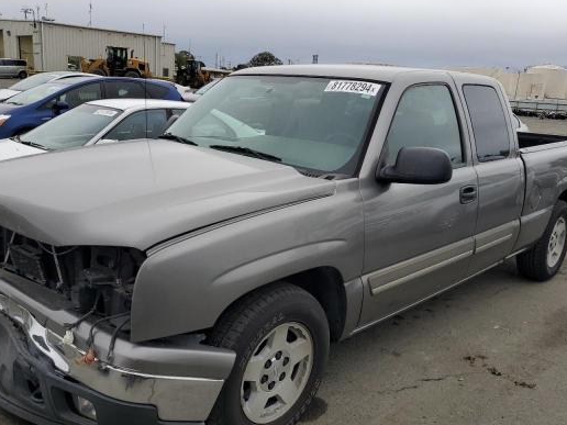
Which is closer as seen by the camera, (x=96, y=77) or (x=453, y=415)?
(x=453, y=415)

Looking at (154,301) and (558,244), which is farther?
(558,244)

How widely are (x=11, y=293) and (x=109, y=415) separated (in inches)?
30.2

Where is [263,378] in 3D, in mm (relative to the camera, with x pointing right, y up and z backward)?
(-97, -787, -2766)

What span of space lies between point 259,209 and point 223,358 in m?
0.68

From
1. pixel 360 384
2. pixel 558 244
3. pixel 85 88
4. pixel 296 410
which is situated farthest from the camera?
pixel 85 88

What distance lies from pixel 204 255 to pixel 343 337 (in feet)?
4.04

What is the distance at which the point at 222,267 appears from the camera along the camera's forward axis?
240 centimetres

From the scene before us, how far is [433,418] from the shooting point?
10.5ft

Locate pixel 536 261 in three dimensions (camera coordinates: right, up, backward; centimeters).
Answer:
(234, -46, -545)

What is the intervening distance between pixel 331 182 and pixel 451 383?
1566 millimetres

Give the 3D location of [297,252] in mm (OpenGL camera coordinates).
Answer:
(63, -184, -2727)

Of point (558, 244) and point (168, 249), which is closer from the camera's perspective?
point (168, 249)

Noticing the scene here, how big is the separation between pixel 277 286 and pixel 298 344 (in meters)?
0.35

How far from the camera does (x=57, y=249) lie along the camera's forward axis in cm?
254

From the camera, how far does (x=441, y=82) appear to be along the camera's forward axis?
3967 millimetres

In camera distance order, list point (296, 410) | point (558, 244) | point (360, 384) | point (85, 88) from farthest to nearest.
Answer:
point (85, 88)
point (558, 244)
point (360, 384)
point (296, 410)

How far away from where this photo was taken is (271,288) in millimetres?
2706

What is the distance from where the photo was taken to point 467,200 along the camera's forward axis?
12.8ft

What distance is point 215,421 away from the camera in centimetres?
257

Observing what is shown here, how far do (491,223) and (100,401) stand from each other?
121 inches

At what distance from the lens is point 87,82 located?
31.6ft

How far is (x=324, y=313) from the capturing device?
3.00 meters
